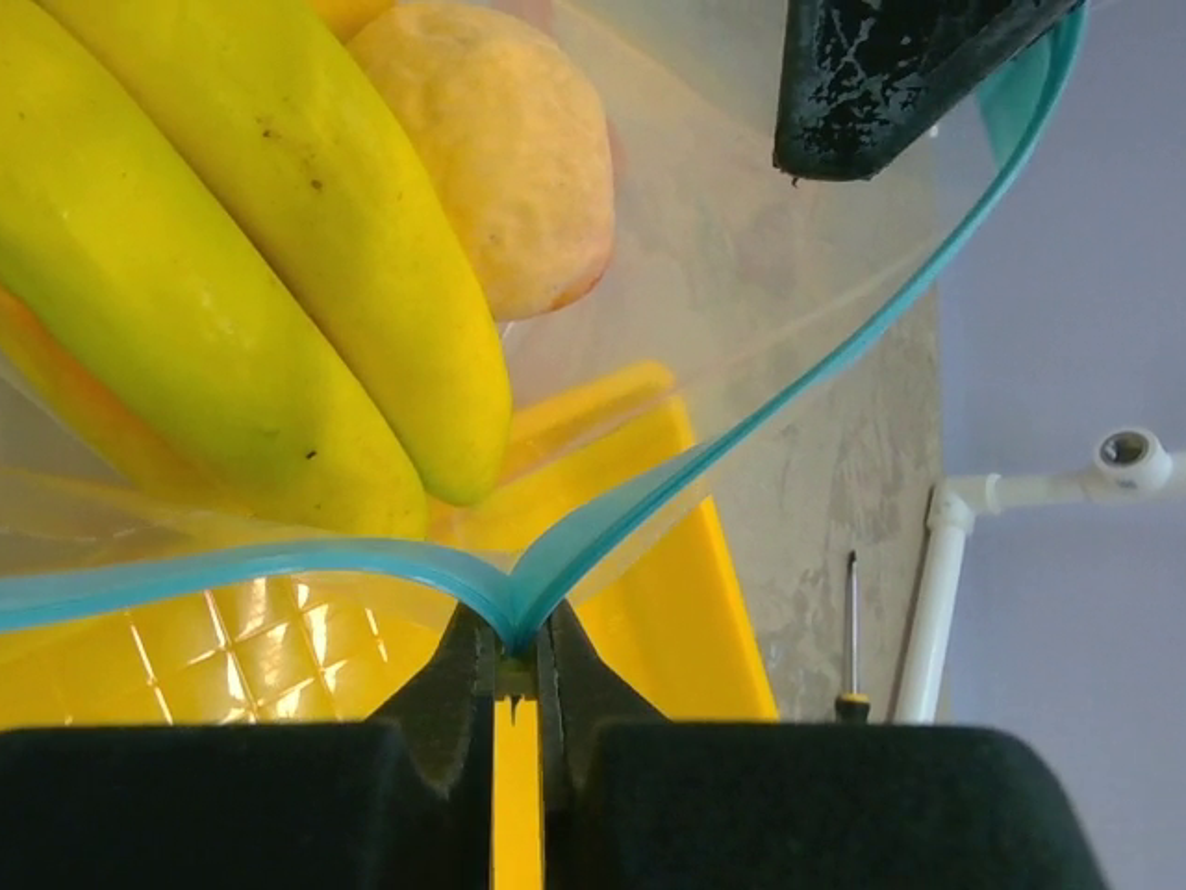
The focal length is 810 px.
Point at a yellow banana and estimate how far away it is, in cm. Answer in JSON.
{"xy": [238, 69], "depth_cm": 12.4}
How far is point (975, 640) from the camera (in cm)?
66.3
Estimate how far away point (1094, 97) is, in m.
0.68
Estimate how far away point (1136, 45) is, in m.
0.66
